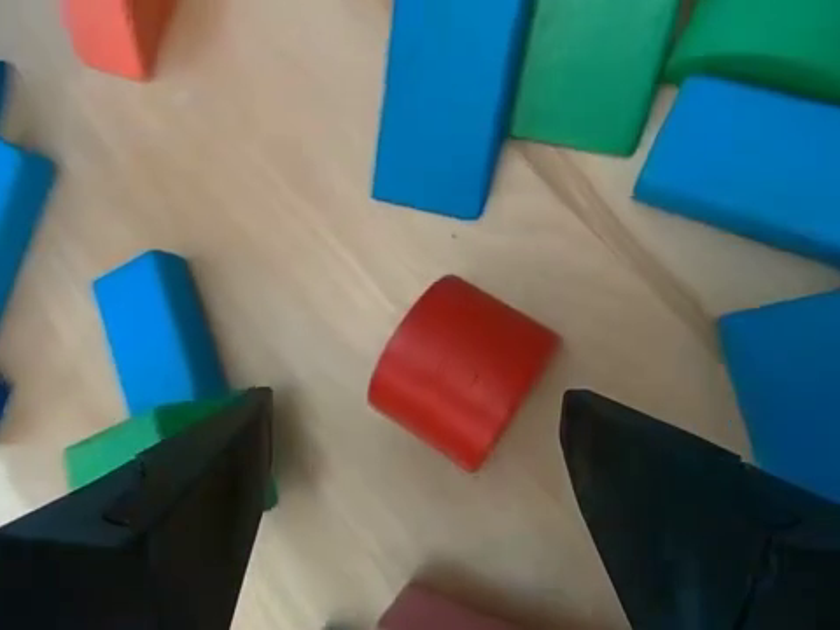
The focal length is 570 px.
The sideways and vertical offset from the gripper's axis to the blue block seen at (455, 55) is 0.3 inches right and 2.7 inches up.
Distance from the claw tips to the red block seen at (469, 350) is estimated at 0.7 inches.
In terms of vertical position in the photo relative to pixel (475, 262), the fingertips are further down.
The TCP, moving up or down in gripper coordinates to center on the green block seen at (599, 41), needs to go 2.8 inches up.
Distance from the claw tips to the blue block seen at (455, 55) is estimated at 3.2 inches.
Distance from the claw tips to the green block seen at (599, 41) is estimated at 3.5 inches.
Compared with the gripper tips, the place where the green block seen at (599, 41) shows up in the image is higher.
